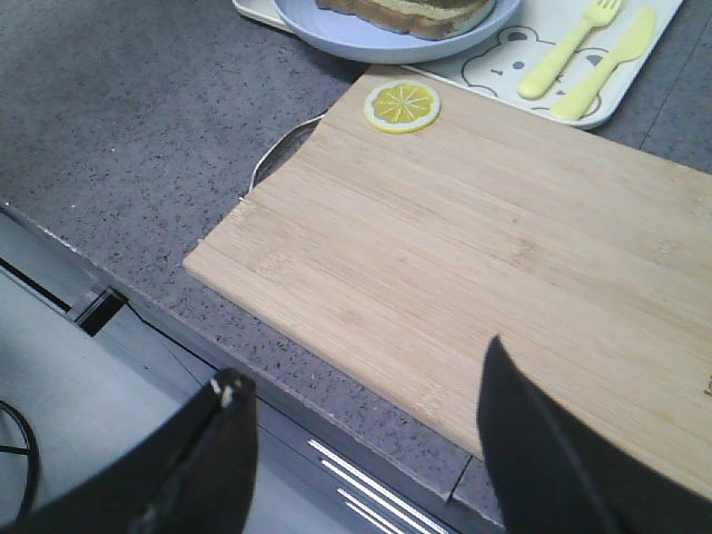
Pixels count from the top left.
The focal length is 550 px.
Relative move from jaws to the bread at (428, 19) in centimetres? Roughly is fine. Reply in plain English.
In the tool frame, the bread at (428, 19) is offset from the fingertips by 6 cm right, 9 cm up and 40 cm forward.
